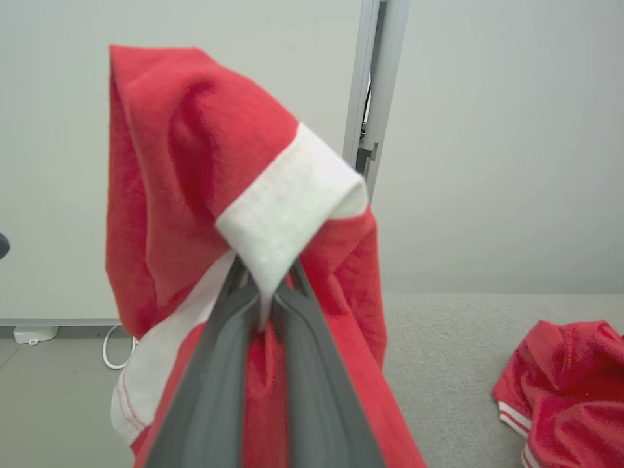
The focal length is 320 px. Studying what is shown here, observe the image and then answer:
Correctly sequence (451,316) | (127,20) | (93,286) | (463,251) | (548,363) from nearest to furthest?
(548,363) → (451,316) → (127,20) → (93,286) → (463,251)

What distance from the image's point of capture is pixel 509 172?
70.5 cm

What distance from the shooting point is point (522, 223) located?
77.0cm

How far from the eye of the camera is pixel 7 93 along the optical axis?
469 mm

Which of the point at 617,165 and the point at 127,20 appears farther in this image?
the point at 617,165

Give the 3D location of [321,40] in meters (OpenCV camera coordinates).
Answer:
(0.015, -0.328, 0.538)

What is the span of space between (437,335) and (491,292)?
56.8 cm

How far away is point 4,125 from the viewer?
1.599 ft

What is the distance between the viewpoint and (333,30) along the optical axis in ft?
1.751

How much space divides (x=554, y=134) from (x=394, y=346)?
59.5 centimetres

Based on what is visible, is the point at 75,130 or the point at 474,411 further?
the point at 75,130

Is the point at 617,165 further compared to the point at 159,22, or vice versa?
the point at 617,165

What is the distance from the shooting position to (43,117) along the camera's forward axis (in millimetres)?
497

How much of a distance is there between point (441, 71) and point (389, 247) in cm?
36.3

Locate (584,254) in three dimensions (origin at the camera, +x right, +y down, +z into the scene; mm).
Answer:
(659, 50, 840)

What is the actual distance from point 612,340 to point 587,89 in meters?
0.623

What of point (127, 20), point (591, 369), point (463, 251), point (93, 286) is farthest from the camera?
point (463, 251)

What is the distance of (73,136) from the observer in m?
0.521

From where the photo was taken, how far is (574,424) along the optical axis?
218mm

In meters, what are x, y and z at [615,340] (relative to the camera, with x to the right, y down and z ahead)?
(0.213, 0.075, 0.242)

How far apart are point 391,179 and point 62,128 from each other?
634 millimetres

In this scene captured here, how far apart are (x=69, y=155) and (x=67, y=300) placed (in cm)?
34.7

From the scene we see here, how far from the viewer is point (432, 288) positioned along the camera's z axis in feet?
2.712
